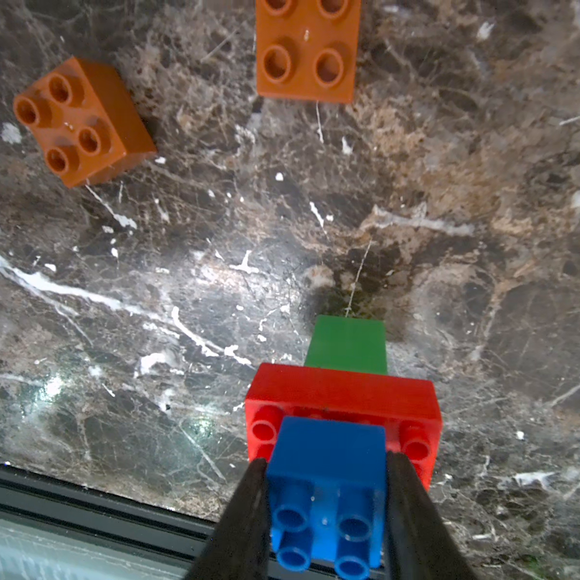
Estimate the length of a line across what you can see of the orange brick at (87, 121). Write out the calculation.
Actual size: about 3.7 cm
Endpoints: (42, 150), (129, 96)
Apparent size = sqrt((129 - 42)^2 + (150 - 96)^2) = 102 px
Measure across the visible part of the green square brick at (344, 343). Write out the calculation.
Actual size: about 3.1 cm
Endpoints: (311, 340), (385, 348)
Apparent size = sqrt((385 - 311)^2 + (348 - 340)^2) = 74 px
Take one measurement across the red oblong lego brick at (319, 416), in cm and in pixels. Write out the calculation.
Actual size: about 6.4 cm
Endpoints: (245, 405), (440, 436)
Apparent size = sqrt((440 - 245)^2 + (436 - 405)^2) = 197 px
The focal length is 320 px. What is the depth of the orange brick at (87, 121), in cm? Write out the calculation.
Depth = focal length * actual size / apparent size = 320 * 3.7 / 102 = 11.6 cm
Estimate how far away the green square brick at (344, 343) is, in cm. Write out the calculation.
Depth = focal length * actual size / apparent size = 320 * 3.1 / 74 = 13.4 cm
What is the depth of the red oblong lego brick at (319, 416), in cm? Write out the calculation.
Depth = focal length * actual size / apparent size = 320 * 6.4 / 197 = 10.4 cm
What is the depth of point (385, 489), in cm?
8.3
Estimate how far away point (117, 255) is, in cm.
15.9
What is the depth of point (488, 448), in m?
0.177
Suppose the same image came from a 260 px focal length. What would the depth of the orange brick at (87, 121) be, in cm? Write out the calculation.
Depth = focal length * actual size / apparent size = 260 * 3.7 / 102 = 9.4 cm
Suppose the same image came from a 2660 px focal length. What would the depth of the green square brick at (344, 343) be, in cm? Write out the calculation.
Depth = focal length * actual size / apparent size = 2660 * 3.1 / 74 = 111.4 cm
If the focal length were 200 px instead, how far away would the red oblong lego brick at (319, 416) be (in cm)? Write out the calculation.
Depth = focal length * actual size / apparent size = 200 * 6.4 / 197 = 6.5 cm
